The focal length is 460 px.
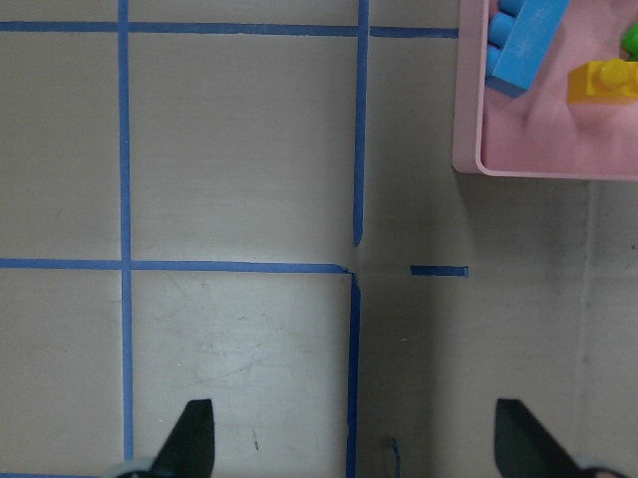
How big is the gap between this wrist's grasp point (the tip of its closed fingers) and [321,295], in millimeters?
325

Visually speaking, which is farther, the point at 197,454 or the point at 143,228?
the point at 143,228

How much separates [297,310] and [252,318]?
0.048 metres

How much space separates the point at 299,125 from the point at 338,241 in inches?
4.91

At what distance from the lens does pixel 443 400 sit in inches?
19.42

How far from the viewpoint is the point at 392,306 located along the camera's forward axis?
485mm

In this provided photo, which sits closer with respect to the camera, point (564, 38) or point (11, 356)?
point (564, 38)

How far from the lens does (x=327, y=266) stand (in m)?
0.482

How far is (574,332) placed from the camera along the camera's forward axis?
486mm

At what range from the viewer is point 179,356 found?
0.491 metres

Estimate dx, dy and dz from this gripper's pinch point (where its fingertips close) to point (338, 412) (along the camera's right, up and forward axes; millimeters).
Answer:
(6, -127, 335)

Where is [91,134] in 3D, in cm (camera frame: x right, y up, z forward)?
(-23.5, 10.9, 47.2)

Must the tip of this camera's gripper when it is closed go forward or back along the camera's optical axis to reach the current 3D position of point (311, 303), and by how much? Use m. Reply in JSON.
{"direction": "forward", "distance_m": 0.325}

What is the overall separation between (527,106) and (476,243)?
14.7 cm

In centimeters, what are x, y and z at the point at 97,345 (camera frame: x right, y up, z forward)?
(-23.8, -11.1, 49.0)

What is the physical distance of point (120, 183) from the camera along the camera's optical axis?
47.6 centimetres

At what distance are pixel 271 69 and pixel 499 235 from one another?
28.9 cm

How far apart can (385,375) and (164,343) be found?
236mm

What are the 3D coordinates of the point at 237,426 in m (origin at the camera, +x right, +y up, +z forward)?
(-0.090, -0.200, 0.497)

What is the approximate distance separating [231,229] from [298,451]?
0.250 m

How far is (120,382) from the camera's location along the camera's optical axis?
0.494m

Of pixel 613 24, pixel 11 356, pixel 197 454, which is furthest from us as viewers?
pixel 11 356

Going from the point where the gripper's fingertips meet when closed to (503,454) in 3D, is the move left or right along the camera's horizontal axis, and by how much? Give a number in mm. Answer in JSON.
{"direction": "right", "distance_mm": 42}

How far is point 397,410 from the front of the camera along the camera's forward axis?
495mm

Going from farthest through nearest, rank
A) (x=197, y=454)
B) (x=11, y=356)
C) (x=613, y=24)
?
1. (x=11, y=356)
2. (x=613, y=24)
3. (x=197, y=454)

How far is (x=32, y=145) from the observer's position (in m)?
0.473

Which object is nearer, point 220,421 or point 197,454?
point 197,454
